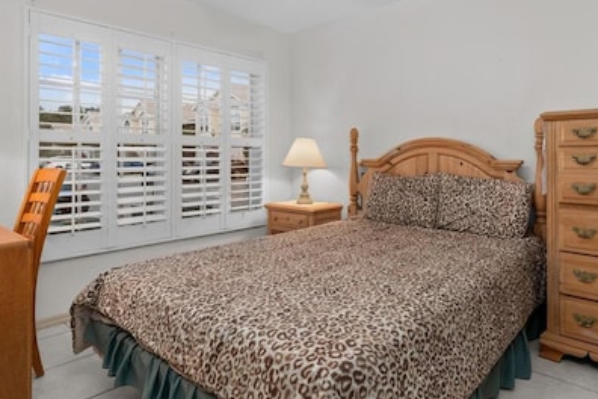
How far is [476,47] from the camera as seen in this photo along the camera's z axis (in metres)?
2.92

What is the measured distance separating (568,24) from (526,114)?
2.09 feet

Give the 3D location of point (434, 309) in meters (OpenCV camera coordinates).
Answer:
(0.49, 0.38, 1.44)

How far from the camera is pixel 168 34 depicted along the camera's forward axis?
3.43 metres

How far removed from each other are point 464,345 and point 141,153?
9.00 feet

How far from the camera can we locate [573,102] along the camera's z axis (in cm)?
247

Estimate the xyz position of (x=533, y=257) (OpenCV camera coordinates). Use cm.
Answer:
(137, 34, 227)

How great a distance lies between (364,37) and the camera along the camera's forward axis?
3.66 metres

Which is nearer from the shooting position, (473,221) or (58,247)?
(473,221)

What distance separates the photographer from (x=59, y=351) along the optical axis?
274cm

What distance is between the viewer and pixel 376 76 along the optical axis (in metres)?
3.60

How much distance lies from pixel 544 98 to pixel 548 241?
1.06m

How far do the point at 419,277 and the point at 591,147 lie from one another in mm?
1216

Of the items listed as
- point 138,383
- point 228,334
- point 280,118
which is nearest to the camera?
point 228,334

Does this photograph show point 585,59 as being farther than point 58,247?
No

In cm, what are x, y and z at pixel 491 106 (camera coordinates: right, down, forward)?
(145, -70, 288)

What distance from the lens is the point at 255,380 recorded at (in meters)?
1.24

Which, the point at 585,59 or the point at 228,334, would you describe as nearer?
the point at 228,334

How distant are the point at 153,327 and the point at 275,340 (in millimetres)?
652

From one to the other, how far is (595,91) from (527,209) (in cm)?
90

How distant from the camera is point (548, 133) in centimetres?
213

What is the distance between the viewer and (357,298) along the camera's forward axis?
1.50 m

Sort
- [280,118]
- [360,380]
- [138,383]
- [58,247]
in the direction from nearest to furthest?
[360,380] → [138,383] → [58,247] → [280,118]
